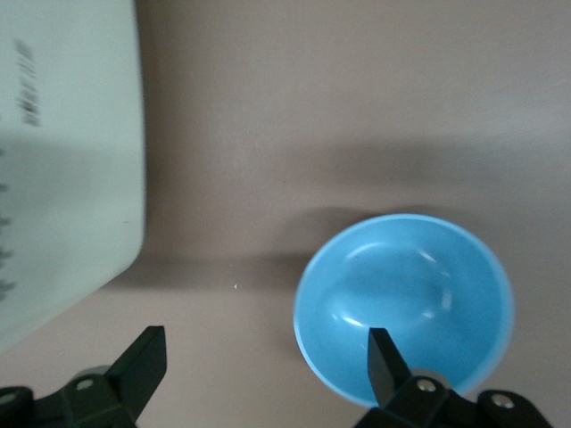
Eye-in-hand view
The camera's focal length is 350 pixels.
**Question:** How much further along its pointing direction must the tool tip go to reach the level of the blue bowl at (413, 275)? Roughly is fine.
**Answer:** The blue bowl at (413, 275): 4 in.

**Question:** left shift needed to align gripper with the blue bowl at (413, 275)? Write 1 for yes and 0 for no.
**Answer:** 0

